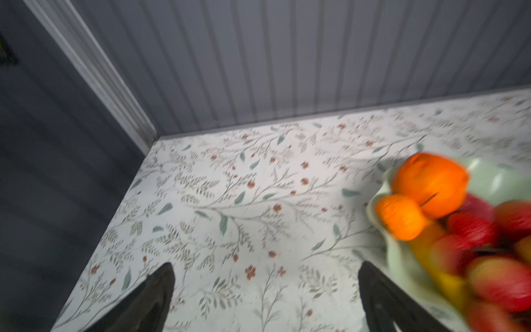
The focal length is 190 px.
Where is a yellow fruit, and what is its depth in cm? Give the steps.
Location: (401, 215)
Endpoints: (385, 225), (417, 206)
Apparent size = sqrt((417 - 385)^2 + (225 - 206)^2) = 37 px
Actual size ≈ 4.2 cm
Depth = focal length * actual size / apparent size = 190 * 4.2 / 37 = 21.6 cm
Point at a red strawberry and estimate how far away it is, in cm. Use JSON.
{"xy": [467, 225], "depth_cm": 20.2}
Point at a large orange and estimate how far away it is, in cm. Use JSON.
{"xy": [430, 179], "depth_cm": 22.3}
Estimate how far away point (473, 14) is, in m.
0.374
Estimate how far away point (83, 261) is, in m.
0.361
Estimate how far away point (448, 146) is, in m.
0.365
